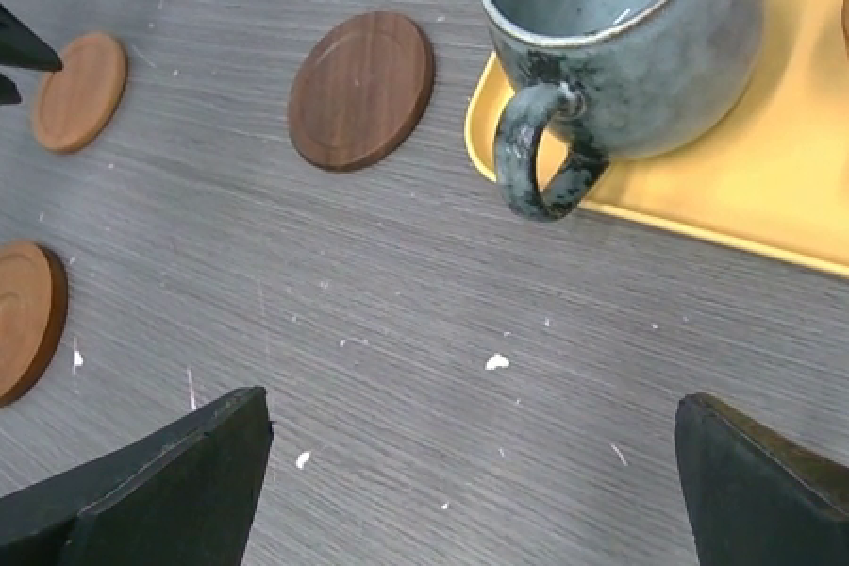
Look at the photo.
The yellow tray at column 782, row 185, as compared with the dark round wooden coaster at column 363, row 83, is found further to the right in the image.
Vertical direction of the dark round wooden coaster at column 363, row 83 from the yellow tray at column 782, row 185 in the frame: up
